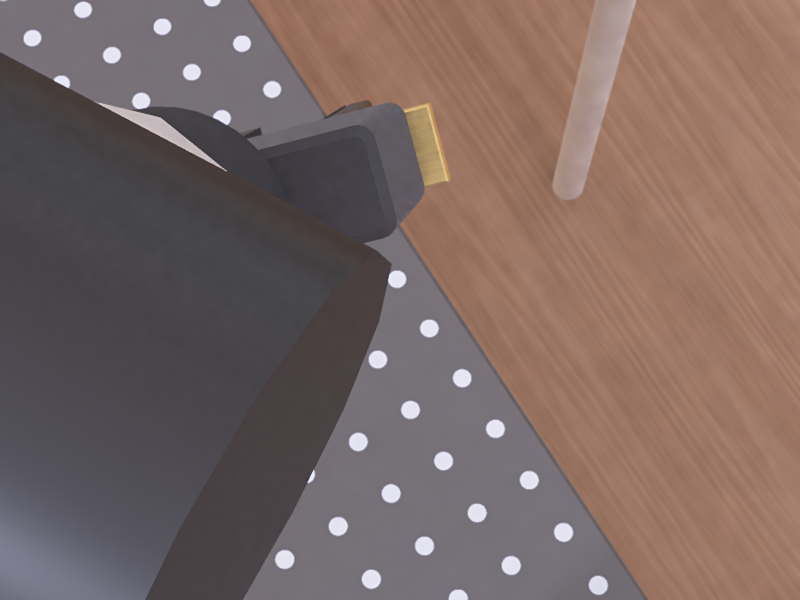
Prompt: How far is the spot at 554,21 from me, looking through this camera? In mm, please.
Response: That's 1841 mm.

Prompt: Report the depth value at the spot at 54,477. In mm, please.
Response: It's 289 mm away.

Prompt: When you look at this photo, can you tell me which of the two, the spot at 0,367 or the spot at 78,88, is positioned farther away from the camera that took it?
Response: Farther: the spot at 78,88

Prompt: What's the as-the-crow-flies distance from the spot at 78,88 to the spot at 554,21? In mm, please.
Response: About 893 mm apart.

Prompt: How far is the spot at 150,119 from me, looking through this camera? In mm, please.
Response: Depth: 397 mm.

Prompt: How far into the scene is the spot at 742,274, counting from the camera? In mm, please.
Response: The spot at 742,274 sits about 1772 mm away.

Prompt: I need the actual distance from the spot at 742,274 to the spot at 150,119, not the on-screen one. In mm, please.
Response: It's about 1420 mm.

